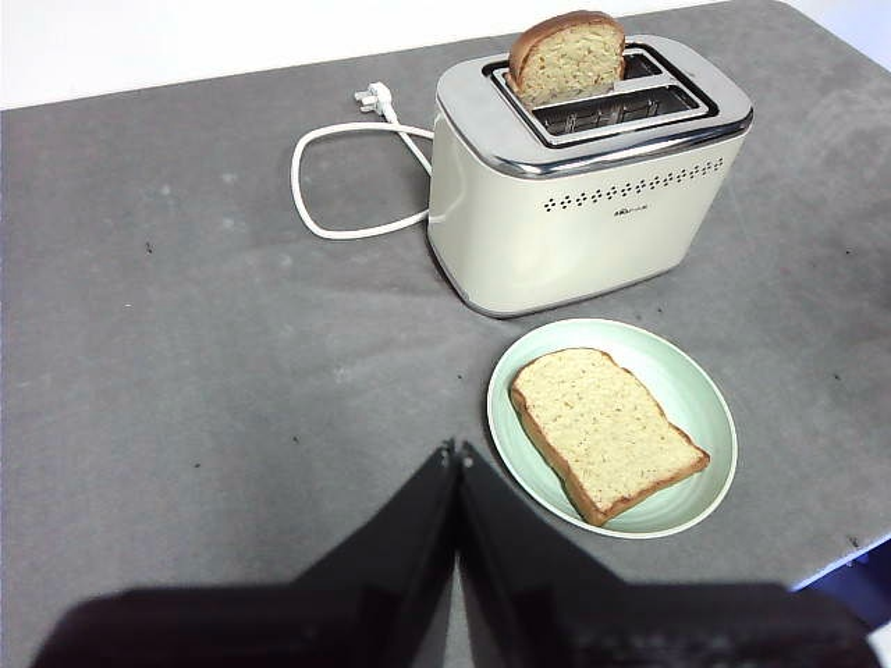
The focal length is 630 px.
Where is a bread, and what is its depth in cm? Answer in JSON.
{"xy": [589, 416], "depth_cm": 49.6}
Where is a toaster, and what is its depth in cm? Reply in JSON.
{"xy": [574, 201], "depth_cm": 47.7}
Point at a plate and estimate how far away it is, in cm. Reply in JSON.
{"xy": [688, 395], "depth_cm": 51.9}
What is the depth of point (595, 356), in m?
0.534
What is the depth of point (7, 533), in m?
0.437
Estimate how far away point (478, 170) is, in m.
0.469
